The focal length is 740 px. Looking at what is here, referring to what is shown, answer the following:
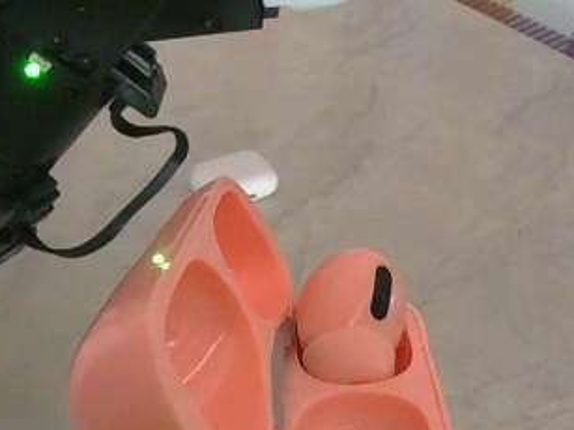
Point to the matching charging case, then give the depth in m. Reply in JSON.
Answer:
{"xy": [331, 427], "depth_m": 0.077}

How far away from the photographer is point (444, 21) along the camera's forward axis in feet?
2.695

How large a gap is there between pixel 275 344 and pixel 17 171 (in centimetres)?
22.1

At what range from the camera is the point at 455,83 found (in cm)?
71.0

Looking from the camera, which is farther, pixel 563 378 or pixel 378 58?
pixel 378 58

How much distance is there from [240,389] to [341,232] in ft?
1.473

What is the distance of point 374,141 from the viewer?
24.23 inches

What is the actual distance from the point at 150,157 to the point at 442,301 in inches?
9.79

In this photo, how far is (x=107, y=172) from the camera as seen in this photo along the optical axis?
553 millimetres

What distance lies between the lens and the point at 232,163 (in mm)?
543

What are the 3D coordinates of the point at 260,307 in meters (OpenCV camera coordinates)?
(-0.003, 0.012, 0.095)

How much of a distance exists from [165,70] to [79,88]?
0.437 metres

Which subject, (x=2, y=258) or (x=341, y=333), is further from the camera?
(x=2, y=258)

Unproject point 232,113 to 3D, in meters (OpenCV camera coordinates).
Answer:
(-0.045, -0.086, 0.631)

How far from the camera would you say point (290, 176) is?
1.861ft

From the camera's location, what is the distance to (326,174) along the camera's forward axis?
573 mm

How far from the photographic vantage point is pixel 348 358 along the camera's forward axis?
3.51 inches
